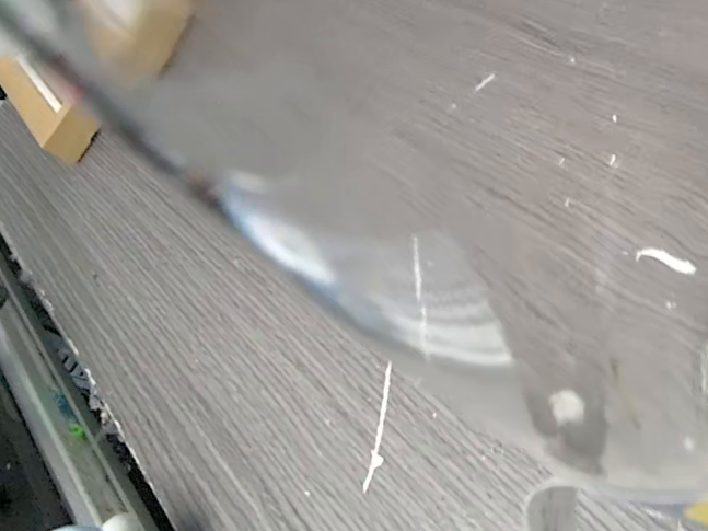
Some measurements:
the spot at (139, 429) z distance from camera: 35.1 centimetres.
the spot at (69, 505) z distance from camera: 36.0 centimetres.
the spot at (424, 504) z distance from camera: 24.0 centimetres.
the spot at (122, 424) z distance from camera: 36.1 centimetres.
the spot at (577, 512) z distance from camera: 20.4 centimetres.
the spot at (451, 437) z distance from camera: 24.1 centimetres.
